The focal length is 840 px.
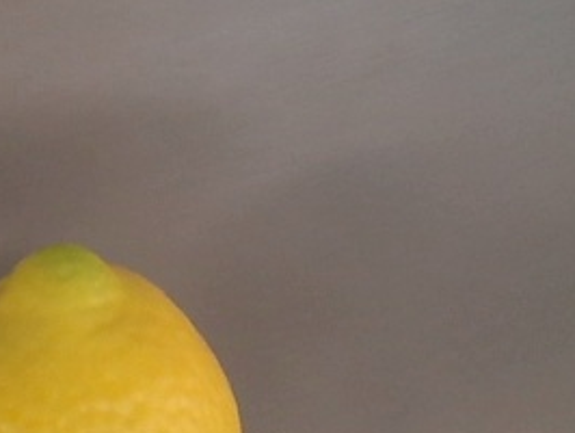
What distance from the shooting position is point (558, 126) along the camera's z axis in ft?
0.858

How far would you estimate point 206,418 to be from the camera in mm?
129

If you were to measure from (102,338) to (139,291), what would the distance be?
0.017 m

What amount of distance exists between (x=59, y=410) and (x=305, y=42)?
15.4 cm

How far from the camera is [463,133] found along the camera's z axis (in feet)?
0.842

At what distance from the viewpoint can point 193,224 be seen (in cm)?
24.7

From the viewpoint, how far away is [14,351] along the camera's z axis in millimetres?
120

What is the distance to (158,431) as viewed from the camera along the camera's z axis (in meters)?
0.120

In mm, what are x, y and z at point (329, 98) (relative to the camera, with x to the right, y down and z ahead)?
(11, -34, 248)

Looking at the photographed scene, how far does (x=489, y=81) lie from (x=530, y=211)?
0.133 feet

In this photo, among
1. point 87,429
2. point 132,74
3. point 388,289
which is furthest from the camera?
point 388,289

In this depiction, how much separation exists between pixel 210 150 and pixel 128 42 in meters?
0.039

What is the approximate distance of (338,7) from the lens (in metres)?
0.244

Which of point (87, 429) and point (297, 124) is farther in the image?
point (297, 124)

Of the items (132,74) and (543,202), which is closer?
(132,74)

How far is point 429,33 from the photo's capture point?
0.819 feet

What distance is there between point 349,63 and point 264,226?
53mm

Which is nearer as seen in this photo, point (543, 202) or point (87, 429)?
point (87, 429)

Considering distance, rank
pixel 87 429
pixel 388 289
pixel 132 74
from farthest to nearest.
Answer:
pixel 388 289 > pixel 132 74 > pixel 87 429

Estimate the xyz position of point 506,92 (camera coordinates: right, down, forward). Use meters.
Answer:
(0.062, -0.037, 0.257)

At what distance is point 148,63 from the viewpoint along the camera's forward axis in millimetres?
236

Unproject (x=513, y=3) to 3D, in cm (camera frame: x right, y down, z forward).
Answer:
(6.4, -6.2, 25.3)
